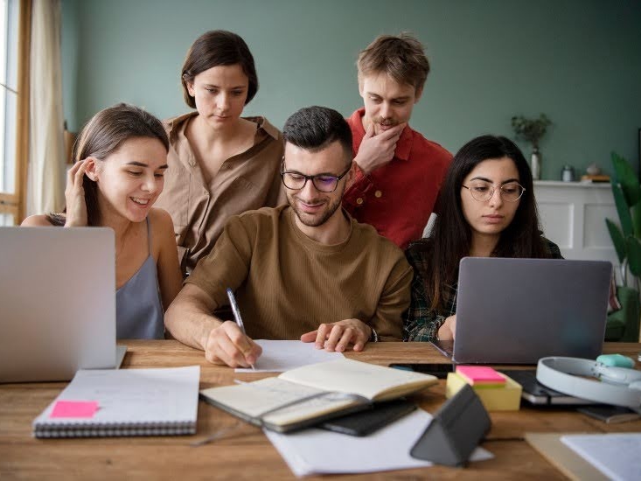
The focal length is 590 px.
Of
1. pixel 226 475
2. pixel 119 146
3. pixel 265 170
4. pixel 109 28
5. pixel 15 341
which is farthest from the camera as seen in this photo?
pixel 109 28

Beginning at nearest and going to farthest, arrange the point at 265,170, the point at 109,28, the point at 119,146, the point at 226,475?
the point at 226,475
the point at 119,146
the point at 265,170
the point at 109,28

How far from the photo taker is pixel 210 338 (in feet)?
4.02

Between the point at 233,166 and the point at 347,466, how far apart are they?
165cm

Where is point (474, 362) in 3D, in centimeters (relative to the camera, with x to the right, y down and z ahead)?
(33, 26, 127)

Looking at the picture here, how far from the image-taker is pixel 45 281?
1.06 meters

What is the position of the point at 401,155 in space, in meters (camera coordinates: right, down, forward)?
(0.32, -0.34, 2.32)

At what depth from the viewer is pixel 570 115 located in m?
5.54

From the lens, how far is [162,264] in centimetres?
188

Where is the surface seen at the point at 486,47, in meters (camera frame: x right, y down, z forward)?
(1.53, -1.78, 5.41)

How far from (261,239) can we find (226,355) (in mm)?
666

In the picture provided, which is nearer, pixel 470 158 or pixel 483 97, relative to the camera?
pixel 470 158

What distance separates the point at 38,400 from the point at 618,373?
98 cm

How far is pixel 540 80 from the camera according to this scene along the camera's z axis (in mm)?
5479

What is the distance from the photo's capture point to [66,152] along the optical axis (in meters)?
4.65

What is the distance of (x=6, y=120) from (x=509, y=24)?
4300mm

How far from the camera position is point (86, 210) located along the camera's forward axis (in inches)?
65.8

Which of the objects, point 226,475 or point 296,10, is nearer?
point 226,475

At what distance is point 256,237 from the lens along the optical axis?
5.90 feet

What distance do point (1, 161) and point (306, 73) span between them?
254 centimetres

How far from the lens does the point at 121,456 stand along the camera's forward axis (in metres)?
0.76

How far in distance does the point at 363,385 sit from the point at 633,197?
478 cm

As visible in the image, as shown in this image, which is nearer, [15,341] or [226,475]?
[226,475]
